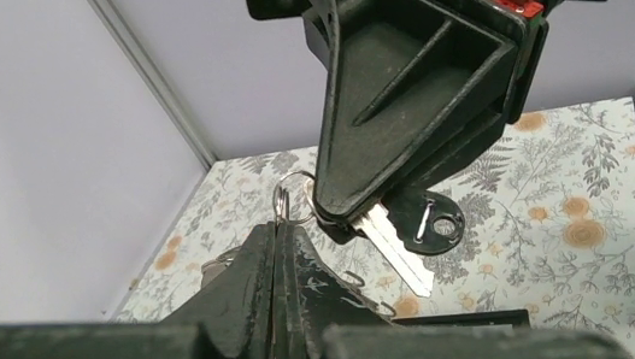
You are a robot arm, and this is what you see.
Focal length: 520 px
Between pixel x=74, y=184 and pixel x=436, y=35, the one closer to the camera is pixel x=436, y=35.
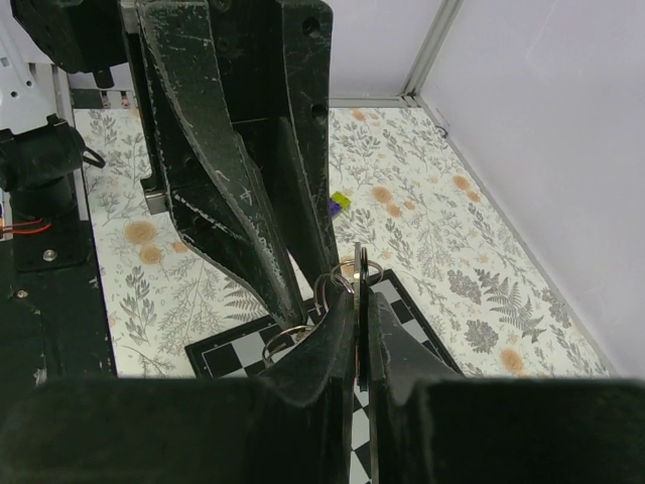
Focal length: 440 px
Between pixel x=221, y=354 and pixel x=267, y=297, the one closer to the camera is pixel x=267, y=297.
